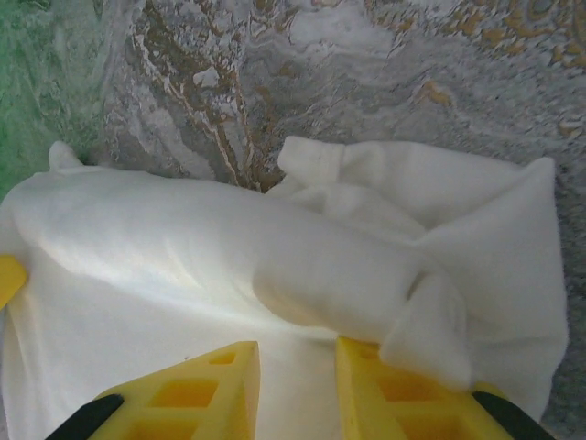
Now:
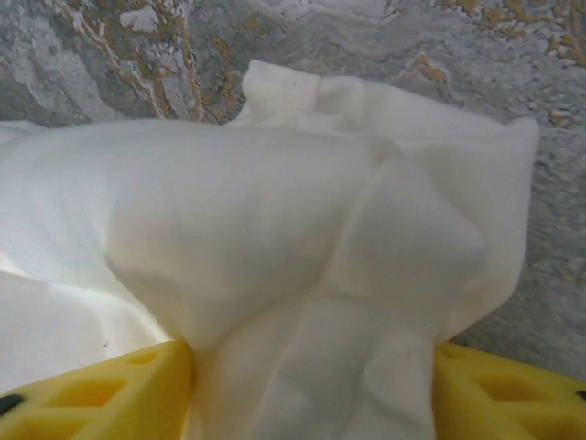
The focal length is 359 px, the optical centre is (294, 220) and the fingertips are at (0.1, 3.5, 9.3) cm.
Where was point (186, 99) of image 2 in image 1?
[240, 138]
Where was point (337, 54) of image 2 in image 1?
[354, 89]
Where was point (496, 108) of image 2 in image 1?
[502, 125]
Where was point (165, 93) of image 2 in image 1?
[225, 134]
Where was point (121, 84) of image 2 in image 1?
[195, 130]
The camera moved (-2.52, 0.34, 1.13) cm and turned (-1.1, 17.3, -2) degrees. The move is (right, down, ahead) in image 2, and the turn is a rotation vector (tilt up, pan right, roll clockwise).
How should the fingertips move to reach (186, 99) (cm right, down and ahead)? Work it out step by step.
Same point in image 1: (240, 138)
Lens distortion: small
Without the rotation = (240, 138) rotated by (1.1, -17.3, 2) degrees = (123, 118)
Shift in x = 123 - 186 = -63 px
Pixels from centre = 123 - 294 = -171 px
Depth = (focal length · move right - pixels from centre · move ahead) / shift = (359 · (-2.52) - (-171) · 1.13) / (-63) = (-904.68 - (-193.23)) / (-63) = -711.45 / (-63) = 11.3 cm
Right of the camera = (x - centre x) · depth / focal length = (186 - 294) · 11.3 / 359 = -3.4 cm
Down from the camera = (y - centre y) · depth / focal length = (99 - 220) · 11.3 / 359 = -3.8 cm
Offset = (right, down, depth) - fingertips = (-3.4, -3.8, 11.3) - (0.1, 3.5, 9.3) = (-3.5, -7.3, 2.0) cm
Between the fingers? no
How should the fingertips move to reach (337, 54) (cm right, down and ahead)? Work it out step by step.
Same point in image 1: (354, 89)
Lens distortion: small
Without the rotation = (354, 89) rotated by (1.1, -17.3, 2) degrees = (249, 82)
Shift in x = 249 - 337 = -88 px
Pixels from centre = 249 - 294 = -45 px
Depth = (focal length · move right - pixels from centre · move ahead) / shift = (359 · (-2.52) - (-45) · 1.13) / (-88) = (-904.68 - (-50.85)) / (-88) = -853.83 / (-88) = 9.7 cm
Right of the camera = (x - centre x) · depth / focal length = (337 - 294) · 9.7 / 359 = 1.2 cm
Down from the camera = (y - centre y) · depth / focal length = (54 - 220) · 9.7 / 359 = -4.5 cm
Offset = (right, down, depth) - fingertips = (1.2, -4.5, 9.7) - (0.1, 3.5, 9.3) = (1.1, -8.0, 0.4) cm
Between the fingers? no
